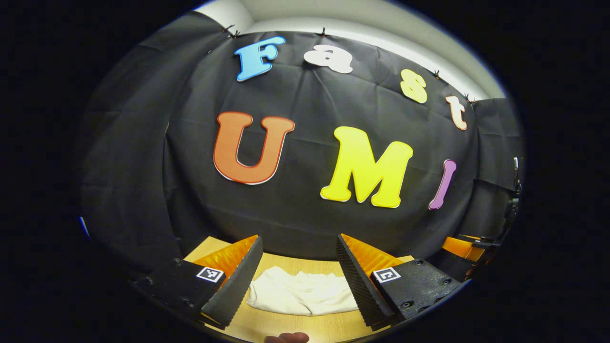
Prompt: what depth is pixel (382, 156) at
Measure in inches. Answer in JSON.
Response: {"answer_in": 19.2}

Prompt: Now find how far pixel (257, 163) is from pixel (417, 144). Measure in inches. Answer in JSON.
Response: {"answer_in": 25.0}

Prompt: Would you say pixel (417, 144) lies more than 11 inches from where the camera is? Answer in JSON.
Response: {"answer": true}

Prompt: What's the depth to pixel (200, 116)? Measure in inches. Answer in JSON.
Response: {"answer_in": 18.2}

